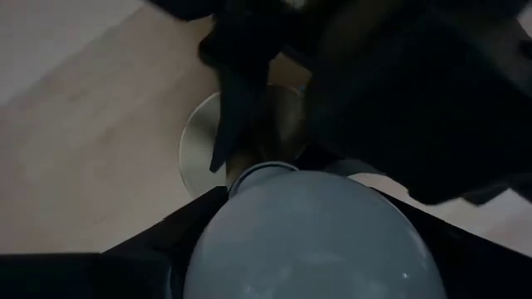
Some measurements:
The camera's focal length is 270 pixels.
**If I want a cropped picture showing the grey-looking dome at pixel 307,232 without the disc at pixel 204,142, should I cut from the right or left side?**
left

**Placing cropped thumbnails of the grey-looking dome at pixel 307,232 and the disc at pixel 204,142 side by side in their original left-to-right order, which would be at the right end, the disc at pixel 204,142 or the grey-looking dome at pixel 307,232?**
the grey-looking dome

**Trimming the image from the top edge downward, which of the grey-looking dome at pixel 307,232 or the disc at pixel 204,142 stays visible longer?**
the grey-looking dome

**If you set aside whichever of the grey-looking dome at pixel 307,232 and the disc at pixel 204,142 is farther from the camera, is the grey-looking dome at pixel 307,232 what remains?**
yes

